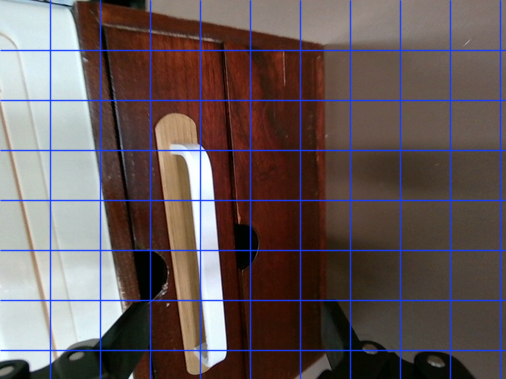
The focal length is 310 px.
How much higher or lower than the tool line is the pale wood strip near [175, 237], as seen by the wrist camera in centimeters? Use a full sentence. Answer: In tool coordinates, the vertical delta from the gripper's pointing axis to the pale wood strip near [175, 237] is 1.1 centimeters up.
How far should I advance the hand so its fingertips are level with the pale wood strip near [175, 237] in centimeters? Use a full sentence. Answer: The gripper's remaining advance to be level with the pale wood strip near [175, 237] is 6.0 centimeters.
